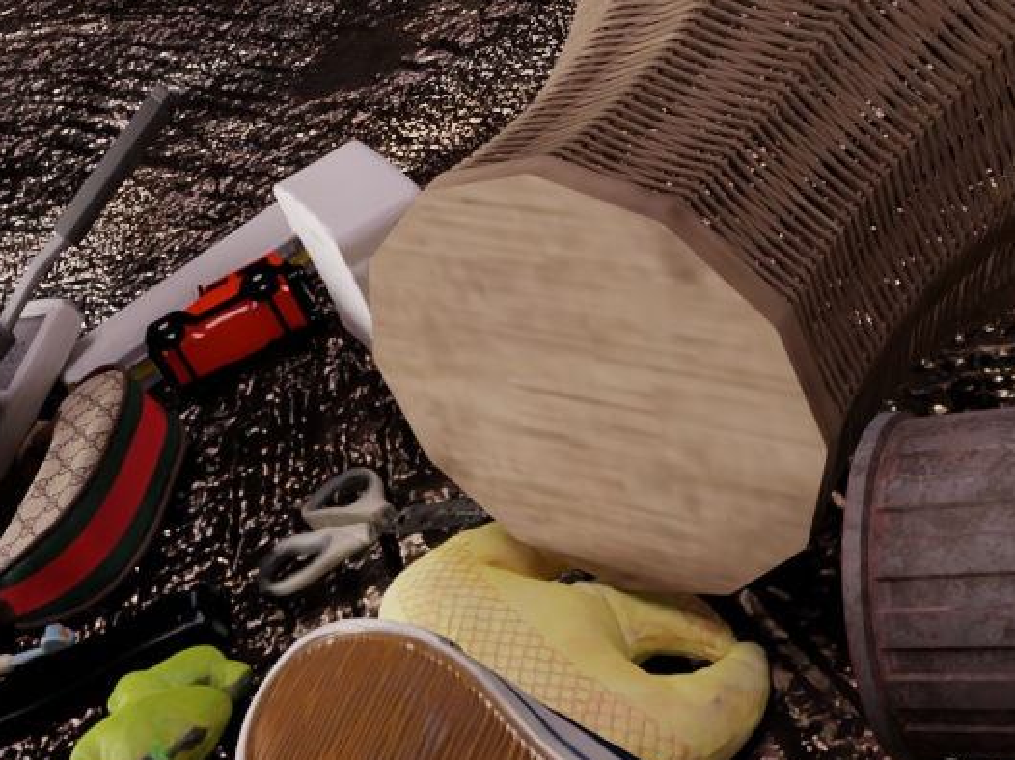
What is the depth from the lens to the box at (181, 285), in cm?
106.5
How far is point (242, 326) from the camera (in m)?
0.982
